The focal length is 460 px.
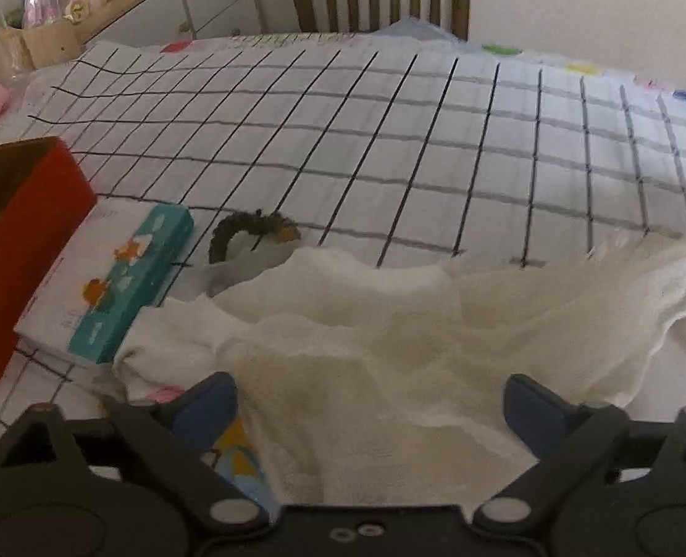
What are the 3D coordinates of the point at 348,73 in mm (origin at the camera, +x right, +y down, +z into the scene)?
(3, -182, 381)

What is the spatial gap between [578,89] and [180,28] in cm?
78.8

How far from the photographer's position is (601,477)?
6.2cm

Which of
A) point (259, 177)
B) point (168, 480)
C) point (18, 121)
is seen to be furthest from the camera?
point (18, 121)

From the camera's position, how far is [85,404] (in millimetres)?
220

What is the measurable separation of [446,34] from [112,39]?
2.140ft

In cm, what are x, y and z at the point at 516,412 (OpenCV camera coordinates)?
(4.6, 3.6, 11.2)

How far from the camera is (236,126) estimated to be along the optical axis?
1.167ft

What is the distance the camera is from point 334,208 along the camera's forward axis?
281mm

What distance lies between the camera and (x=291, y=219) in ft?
0.863

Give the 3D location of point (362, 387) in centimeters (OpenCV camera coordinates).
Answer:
(0.6, 3.5, 14.7)

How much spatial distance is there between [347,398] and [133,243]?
7.16 inches

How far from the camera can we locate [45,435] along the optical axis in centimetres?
7.5

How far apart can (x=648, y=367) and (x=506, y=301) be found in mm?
65

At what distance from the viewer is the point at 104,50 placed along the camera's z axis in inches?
18.95

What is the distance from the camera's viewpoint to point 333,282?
0.192 meters

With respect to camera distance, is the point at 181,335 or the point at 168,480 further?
the point at 181,335

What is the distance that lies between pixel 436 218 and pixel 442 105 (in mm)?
123

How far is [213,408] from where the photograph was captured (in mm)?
116

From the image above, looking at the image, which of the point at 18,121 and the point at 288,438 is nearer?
the point at 288,438

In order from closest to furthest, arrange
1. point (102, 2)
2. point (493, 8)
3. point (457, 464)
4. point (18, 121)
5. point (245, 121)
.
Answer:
point (457, 464)
point (245, 121)
point (18, 121)
point (102, 2)
point (493, 8)

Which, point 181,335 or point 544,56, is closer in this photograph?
point 181,335

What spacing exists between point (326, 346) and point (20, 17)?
879 millimetres
